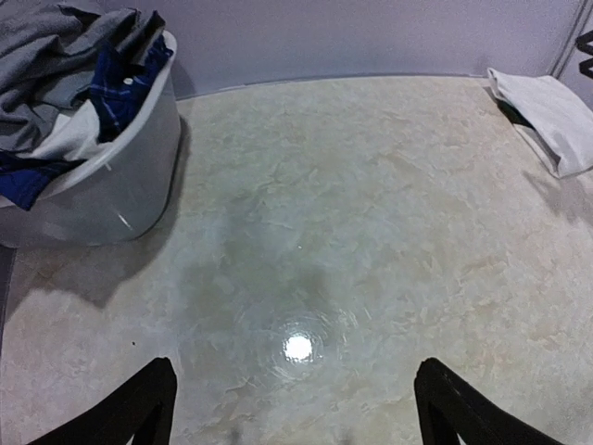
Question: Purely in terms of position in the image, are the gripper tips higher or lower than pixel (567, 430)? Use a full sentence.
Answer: The gripper tips are higher in the image.

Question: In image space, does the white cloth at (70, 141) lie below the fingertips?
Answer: No.

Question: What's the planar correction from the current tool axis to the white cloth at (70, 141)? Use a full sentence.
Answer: Aligning the claw with the white cloth at (70, 141) in gripper coordinates takes 0.178 m left and 0.057 m up.

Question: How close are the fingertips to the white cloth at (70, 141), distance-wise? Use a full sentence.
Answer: The distance from the fingertips to the white cloth at (70, 141) is 0.237 m.

